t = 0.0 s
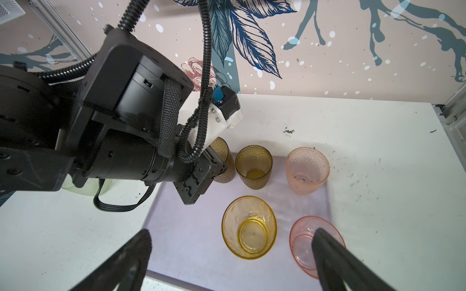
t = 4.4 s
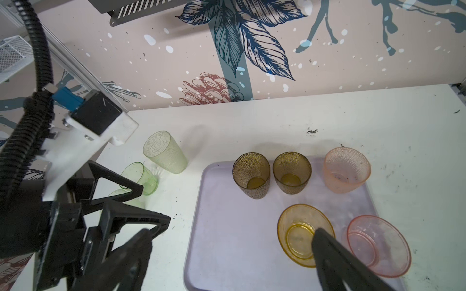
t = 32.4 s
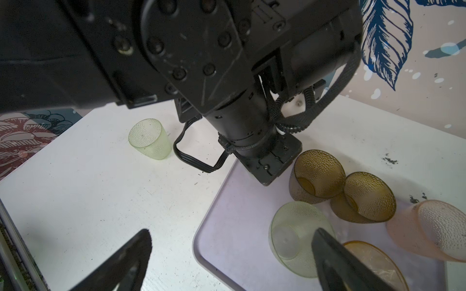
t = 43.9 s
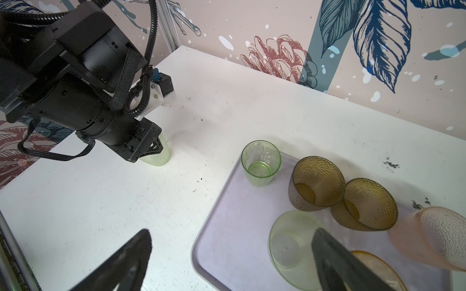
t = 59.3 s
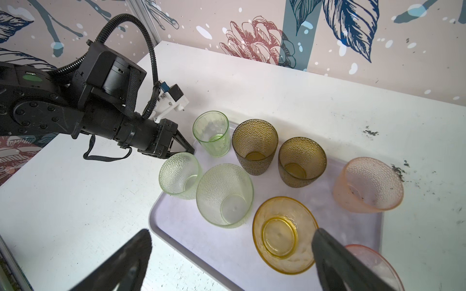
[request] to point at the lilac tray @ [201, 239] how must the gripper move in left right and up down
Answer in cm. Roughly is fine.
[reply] Left by 5 cm, then down by 20 cm
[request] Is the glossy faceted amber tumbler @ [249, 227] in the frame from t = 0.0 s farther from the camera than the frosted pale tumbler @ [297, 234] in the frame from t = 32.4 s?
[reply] Yes
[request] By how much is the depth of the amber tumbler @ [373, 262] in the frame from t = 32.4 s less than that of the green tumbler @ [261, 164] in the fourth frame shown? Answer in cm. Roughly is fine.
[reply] 16 cm
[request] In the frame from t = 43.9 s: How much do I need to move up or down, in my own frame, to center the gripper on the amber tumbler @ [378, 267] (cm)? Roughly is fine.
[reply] Down by 14 cm
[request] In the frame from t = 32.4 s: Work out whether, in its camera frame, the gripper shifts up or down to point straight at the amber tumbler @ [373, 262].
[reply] Down
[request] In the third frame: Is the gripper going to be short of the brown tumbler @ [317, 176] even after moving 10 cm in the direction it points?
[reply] Yes
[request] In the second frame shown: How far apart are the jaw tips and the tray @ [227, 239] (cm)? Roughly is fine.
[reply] Around 31 cm
